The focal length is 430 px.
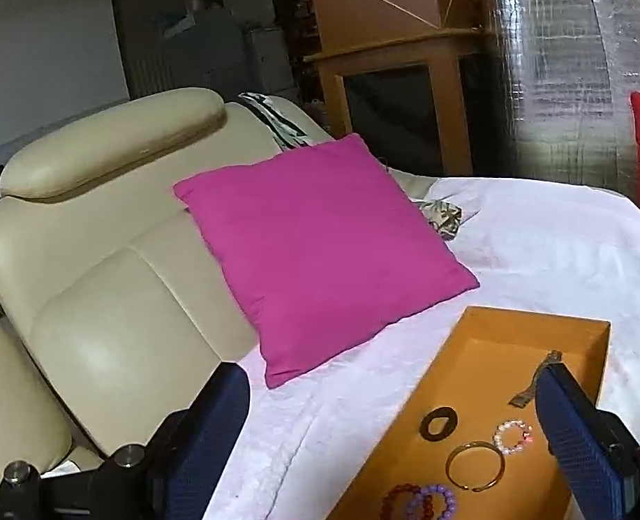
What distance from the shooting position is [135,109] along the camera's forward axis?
0.74 meters

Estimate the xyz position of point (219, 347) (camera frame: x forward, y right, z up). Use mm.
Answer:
(634, -155, -132)

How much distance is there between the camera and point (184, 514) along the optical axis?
3.09 inches

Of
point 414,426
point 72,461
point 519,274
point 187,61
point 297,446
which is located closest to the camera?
point 414,426

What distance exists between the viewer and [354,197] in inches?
27.66

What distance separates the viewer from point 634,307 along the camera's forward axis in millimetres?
509

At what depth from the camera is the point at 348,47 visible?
104.8 centimetres

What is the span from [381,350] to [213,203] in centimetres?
34.0

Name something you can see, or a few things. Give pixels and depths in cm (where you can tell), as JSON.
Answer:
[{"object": "gold bangle", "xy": [473, 467]}, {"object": "black ring", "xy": [440, 422]}, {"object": "pink bead bracelet", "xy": [514, 435]}, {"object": "pink cushion", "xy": [320, 249], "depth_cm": 64.2}, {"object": "open orange tray", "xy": [537, 322], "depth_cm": 48.3}, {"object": "cream leather sofa", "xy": [111, 305], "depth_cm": 59.3}]

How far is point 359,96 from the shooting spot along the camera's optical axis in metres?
1.14

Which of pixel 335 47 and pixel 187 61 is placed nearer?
pixel 335 47

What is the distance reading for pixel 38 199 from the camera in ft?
2.03

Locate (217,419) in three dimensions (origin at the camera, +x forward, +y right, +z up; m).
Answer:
(0.100, -0.027, -0.039)

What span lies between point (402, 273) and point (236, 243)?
258mm

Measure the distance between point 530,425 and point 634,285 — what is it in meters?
0.35

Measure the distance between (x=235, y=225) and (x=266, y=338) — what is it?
175 mm

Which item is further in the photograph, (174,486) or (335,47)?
(335,47)

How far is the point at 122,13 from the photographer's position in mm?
3405
